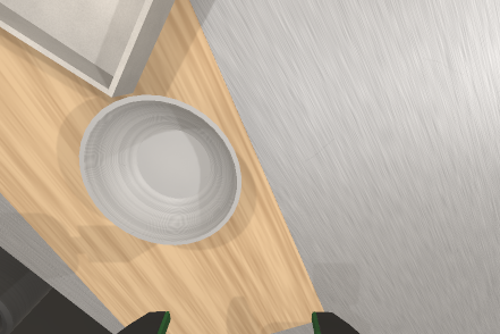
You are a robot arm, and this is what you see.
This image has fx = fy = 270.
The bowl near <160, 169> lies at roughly 20.3 centimeters from the camera.
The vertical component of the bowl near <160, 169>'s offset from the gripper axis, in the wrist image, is 4.1 centimeters up.
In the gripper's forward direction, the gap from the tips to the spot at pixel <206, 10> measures 10.2 centimeters.
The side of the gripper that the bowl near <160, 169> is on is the left.
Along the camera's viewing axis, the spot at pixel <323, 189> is 21.5 centimeters out.
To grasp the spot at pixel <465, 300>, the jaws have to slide right.
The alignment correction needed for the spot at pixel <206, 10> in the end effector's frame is 2.4 centimeters left and 14.2 centimeters up.
